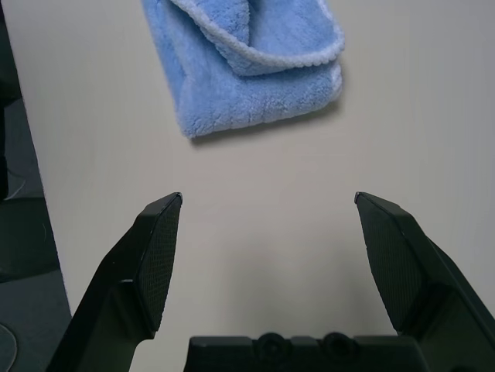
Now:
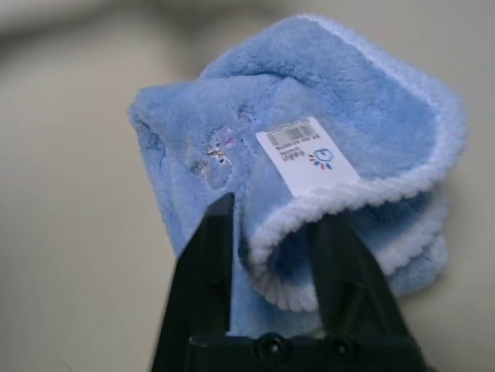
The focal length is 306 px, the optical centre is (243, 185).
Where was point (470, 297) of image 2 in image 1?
[354, 130]
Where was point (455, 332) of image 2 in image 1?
[339, 147]
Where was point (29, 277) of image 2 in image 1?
[51, 63]
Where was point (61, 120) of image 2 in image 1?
out of view
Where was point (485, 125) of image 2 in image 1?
[406, 29]
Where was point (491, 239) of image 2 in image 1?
[379, 101]
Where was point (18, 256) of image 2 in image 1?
[41, 46]
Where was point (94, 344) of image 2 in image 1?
[105, 117]
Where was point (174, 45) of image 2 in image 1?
out of view
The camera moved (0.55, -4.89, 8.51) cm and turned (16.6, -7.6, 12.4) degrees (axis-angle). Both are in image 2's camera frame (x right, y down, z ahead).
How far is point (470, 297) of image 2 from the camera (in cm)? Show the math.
In image 1: (354, 130)
Lens distortion: small
Corrected for the turn = (354, 130) rotated by (-16.6, 7.6, -12.4) degrees = (394, 190)
Disparity in y = 190 - 297 = -107 px
Pixels from centre = 190 - 185 = 5 px
Depth = (focal length · move down - pixels from centre · move ahead) / disparity = (306 · (-4.89) - 5 · 8.51) / (-107) = (-1496.34 - 42.55) / (-107) = -1538.89 / (-107) = 14.4 cm
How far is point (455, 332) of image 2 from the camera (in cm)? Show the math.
In image 1: (339, 147)
Lens distortion: small
Corrected for the turn = (339, 147) rotated by (-16.6, 7.6, -12.4) degrees = (384, 211)
Disparity in y = 211 - 332 = -121 px
Pixels from centre = 211 - 185 = 26 px
Depth = (focal length · move down - pixels from centre · move ahead) / disparity = (306 · (-4.89) - 26 · 8.51) / (-121) = (-1496.34 - 221.26) / (-121) = -1717.6 / (-121) = 14.2 cm
